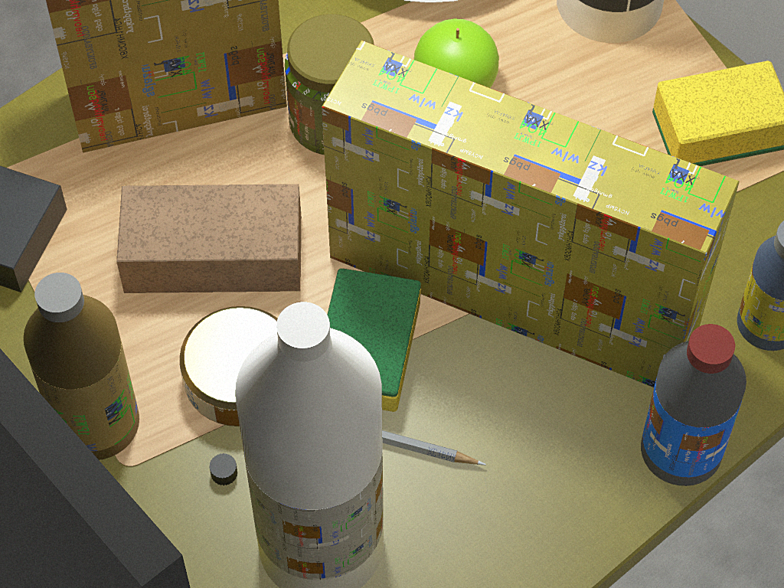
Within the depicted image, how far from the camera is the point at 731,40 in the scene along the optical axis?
222.4 centimetres

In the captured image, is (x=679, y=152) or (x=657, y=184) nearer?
(x=657, y=184)

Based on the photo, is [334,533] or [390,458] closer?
[334,533]

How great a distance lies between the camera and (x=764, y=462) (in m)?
2.205

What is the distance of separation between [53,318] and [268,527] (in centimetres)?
19.4

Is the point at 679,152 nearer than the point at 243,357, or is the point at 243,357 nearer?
the point at 243,357

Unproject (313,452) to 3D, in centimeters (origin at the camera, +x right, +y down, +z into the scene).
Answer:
(-4.6, 9.3, 114.3)

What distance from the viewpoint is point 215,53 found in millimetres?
1472

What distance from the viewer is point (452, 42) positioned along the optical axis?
1.510 metres

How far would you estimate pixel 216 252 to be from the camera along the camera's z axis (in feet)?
4.695

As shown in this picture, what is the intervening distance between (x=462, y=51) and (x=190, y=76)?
21.0cm

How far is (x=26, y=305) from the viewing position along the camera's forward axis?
4.804 feet

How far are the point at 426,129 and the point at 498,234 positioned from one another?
3.79 inches

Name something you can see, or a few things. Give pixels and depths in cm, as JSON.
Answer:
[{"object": "bottle", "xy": [81, 365], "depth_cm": 128.4}]

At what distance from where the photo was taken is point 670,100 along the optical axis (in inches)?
59.41

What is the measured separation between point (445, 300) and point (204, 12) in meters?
0.278

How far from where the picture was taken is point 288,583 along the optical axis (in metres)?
1.329

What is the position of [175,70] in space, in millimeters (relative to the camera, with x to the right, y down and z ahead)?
(-164, -170, 1476)
